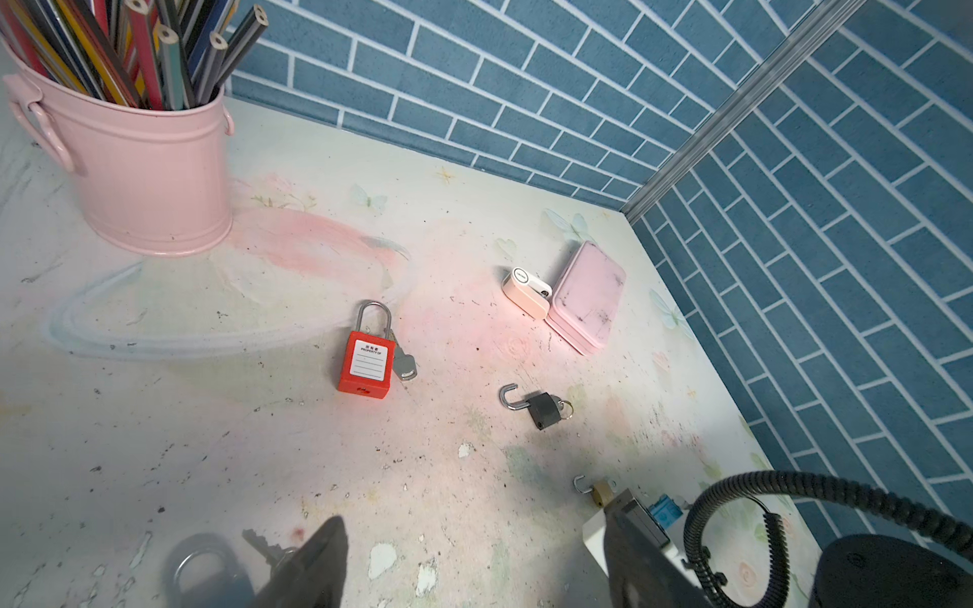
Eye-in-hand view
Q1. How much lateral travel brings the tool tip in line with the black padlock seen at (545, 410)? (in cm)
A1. right by 7.9 cm

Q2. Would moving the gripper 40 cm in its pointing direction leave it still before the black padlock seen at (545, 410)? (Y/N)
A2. N

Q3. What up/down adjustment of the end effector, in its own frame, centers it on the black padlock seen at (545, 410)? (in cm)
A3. down by 14.3 cm

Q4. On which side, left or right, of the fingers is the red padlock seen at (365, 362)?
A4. left

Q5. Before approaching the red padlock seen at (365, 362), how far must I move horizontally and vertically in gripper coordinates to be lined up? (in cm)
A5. left by 8.7 cm; down by 6.0 cm

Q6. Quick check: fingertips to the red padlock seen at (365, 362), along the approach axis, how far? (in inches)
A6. 7.2 in

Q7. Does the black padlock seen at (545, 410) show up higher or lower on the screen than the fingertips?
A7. higher

